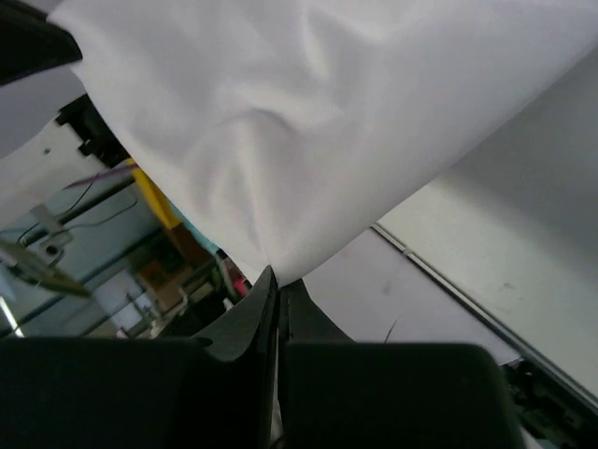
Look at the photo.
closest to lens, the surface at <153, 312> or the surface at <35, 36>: surface at <35, 36>
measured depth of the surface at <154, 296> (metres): 4.176
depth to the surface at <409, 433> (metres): 0.029
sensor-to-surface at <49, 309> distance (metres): 4.067
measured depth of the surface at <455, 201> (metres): 0.254
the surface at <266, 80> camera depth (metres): 0.180
